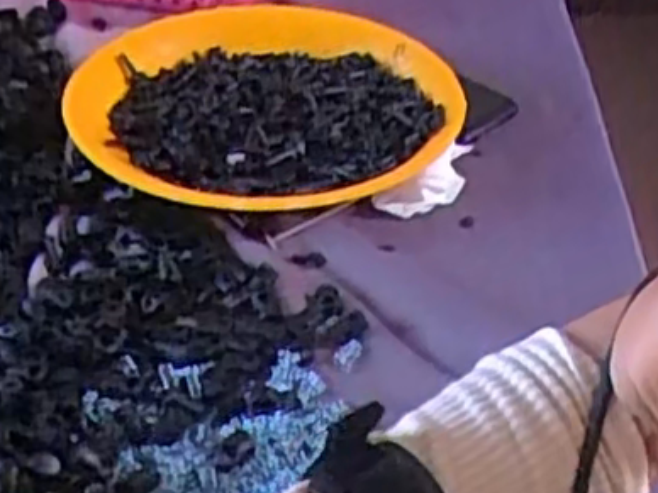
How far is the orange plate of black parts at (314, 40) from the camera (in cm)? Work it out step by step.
Edge pixels: (62, 106), (468, 106)
Real span ≈ 26.6 cm
Span in pixels = 468 - 62 = 406 px
Focal length ≈ 1020 px
Depth = focal length × real span / span in pixels = 1020 × 26.6 / 406 = 66.8 cm
